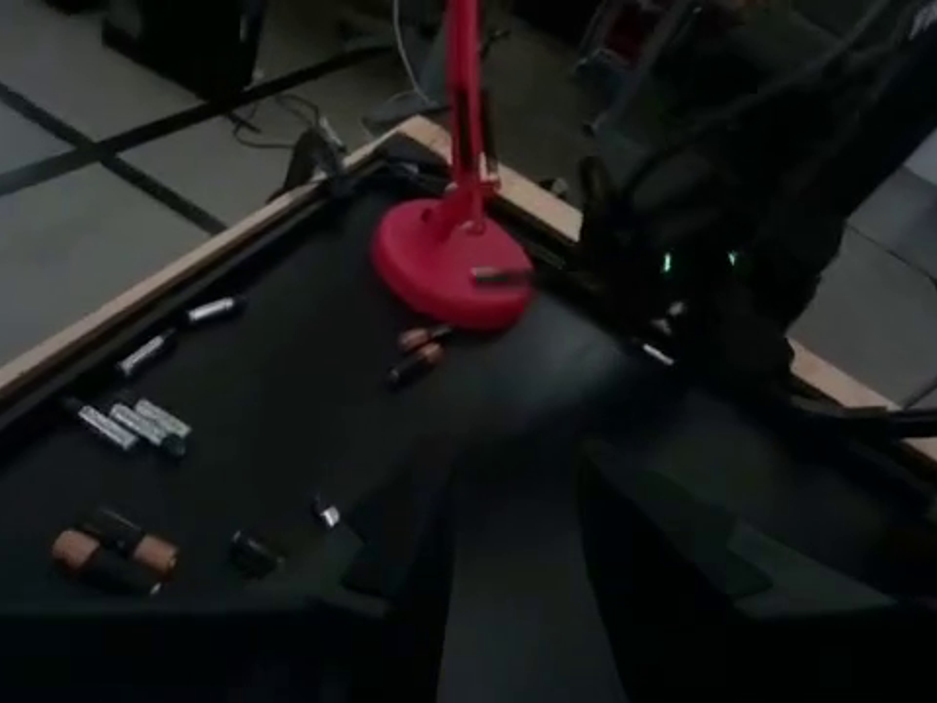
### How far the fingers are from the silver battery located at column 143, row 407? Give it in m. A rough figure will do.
0.29 m.

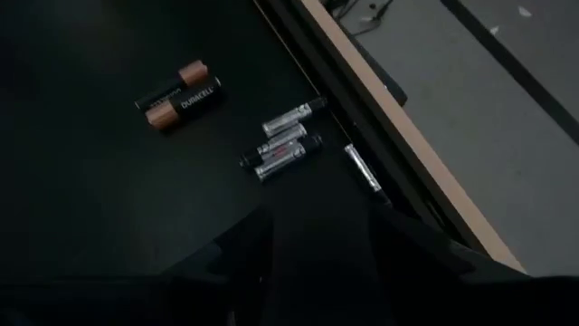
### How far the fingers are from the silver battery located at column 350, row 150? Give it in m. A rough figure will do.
0.08 m.

